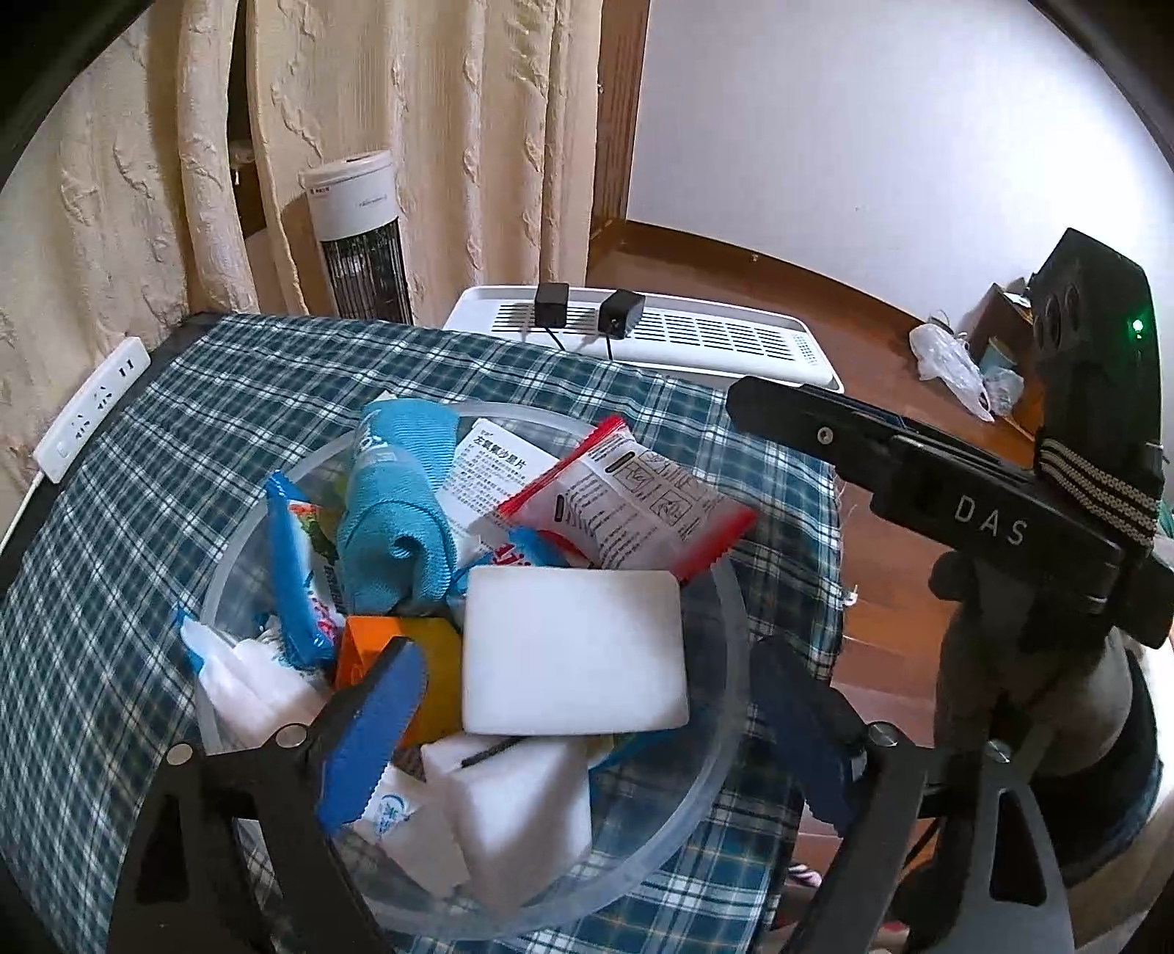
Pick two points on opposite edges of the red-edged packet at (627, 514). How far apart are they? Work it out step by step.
Physical size ≈ 6.7 cm
Edges: (555, 465), (705, 568)
Size in the image = √((705 - 555)² + (568 - 465)²) = 182 px
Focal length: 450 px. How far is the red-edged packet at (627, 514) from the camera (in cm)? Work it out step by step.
Distance = focal length × physical size / size in the image = 450 × 6.7 / 182 = 16.6 cm
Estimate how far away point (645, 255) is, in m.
2.239
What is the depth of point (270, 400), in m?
0.263
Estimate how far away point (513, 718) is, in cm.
10.4
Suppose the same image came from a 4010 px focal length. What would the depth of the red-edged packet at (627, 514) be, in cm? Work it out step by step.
Distance = focal length × physical size / size in the image = 4010 × 6.7 / 182 = 147.6 cm
